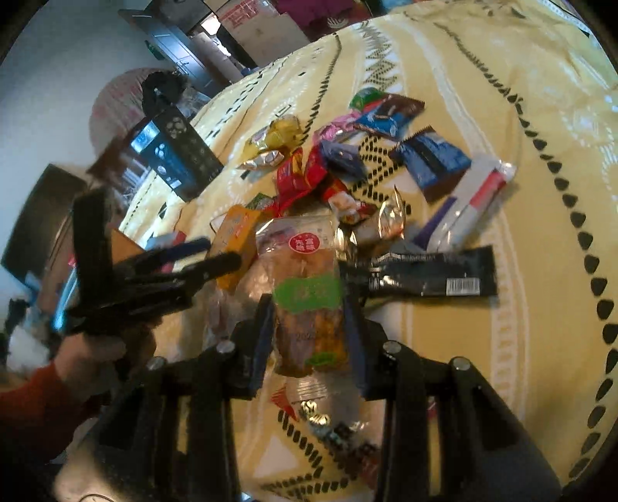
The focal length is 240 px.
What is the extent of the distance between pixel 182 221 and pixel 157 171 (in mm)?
125

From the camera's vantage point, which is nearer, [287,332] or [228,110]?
[287,332]

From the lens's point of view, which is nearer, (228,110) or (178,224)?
(178,224)

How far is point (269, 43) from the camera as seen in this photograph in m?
1.134

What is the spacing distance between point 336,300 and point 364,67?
0.502 metres

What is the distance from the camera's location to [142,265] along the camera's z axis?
0.196 metres

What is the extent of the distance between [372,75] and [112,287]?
493 mm

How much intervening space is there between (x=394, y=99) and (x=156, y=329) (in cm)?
45.3

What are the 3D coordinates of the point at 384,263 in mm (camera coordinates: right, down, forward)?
(54, 12, 155)

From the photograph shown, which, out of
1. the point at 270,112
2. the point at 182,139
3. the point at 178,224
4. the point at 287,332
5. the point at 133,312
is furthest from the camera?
the point at 270,112

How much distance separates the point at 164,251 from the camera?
224 mm

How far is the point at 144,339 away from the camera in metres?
0.164

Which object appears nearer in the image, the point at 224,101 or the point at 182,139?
the point at 182,139

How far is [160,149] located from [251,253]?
1.011 ft

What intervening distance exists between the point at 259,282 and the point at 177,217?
308 millimetres

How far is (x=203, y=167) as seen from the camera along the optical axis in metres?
0.413

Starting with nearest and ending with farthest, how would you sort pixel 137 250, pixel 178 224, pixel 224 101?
pixel 137 250
pixel 178 224
pixel 224 101

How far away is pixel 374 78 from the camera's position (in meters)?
0.341

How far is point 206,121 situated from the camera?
826mm

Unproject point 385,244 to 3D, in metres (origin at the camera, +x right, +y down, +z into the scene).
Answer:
(0.058, -0.001, 0.164)

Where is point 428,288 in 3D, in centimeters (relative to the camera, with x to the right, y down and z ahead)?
(7.7, 2.6, 13.2)

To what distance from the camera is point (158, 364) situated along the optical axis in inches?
2.49

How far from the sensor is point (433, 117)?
21.8cm
